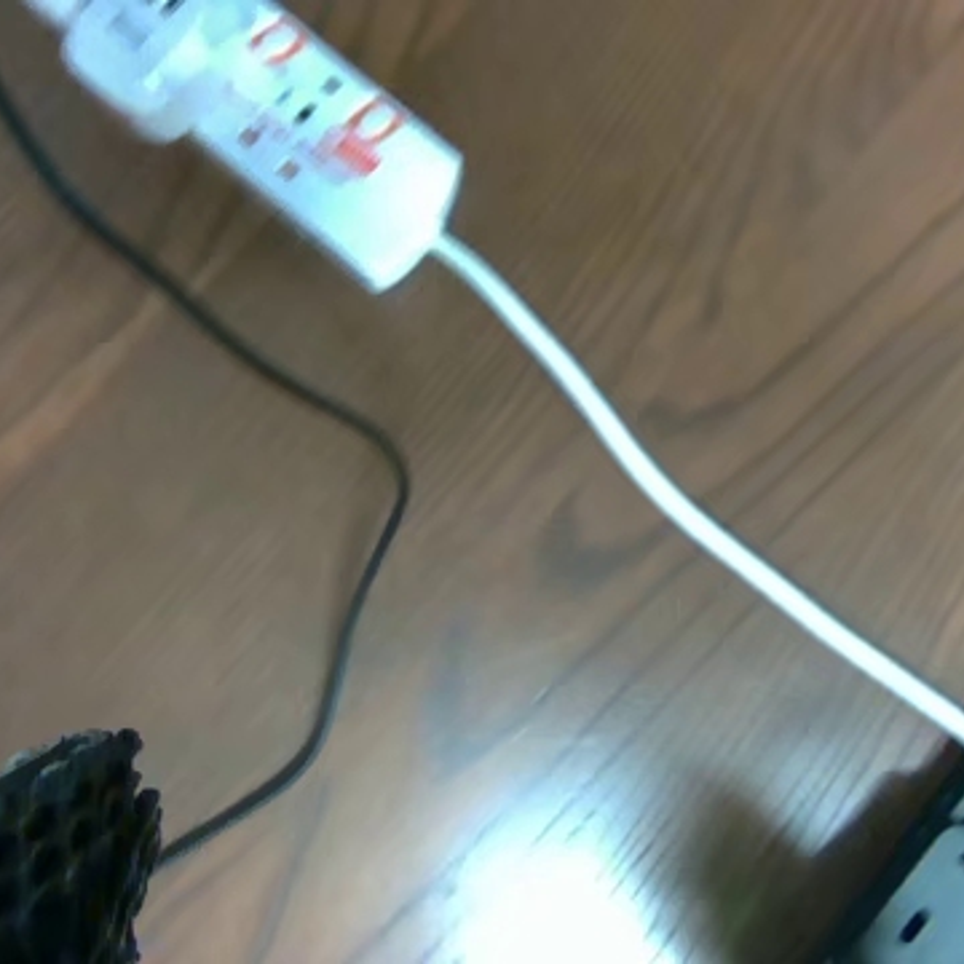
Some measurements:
1. my fingertips and the narrow white plastic power strip seen at x=215, y=70: how far apart? Answer in a sentence.
The distance separating the narrow white plastic power strip seen at x=215, y=70 from the fingertips is 34.6 centimeters.
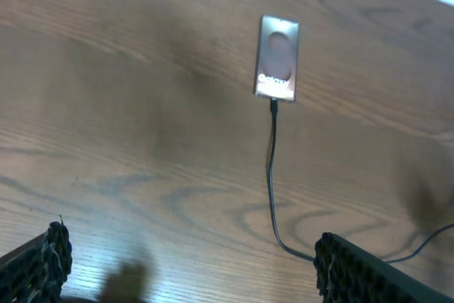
2. my fingertips and the phone seen at x=275, y=79: how far apart? Answer in a sentence.
The distance separating the phone seen at x=275, y=79 from the fingertips is 44.9 centimeters.
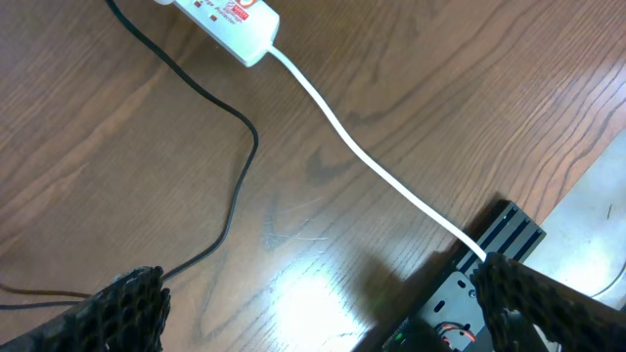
3. my fingertips and the narrow white plastic power strip seen at x=275, y=52: how far apart? Answer in a sentence.
The distance separating the narrow white plastic power strip seen at x=275, y=52 from the fingertips is 31.3 centimeters.
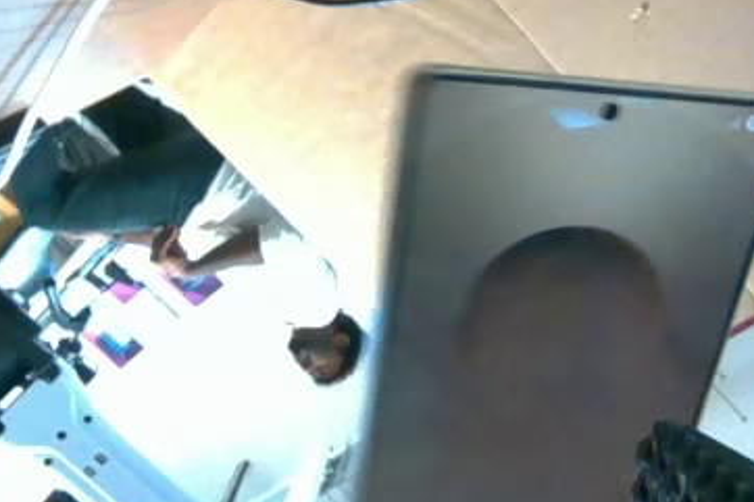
4. my fingertips and the phone seen at x=588, y=188: how far apart? Answer in a sentence.
The distance separating the phone seen at x=588, y=188 from the fingertips is 6.9 centimeters.
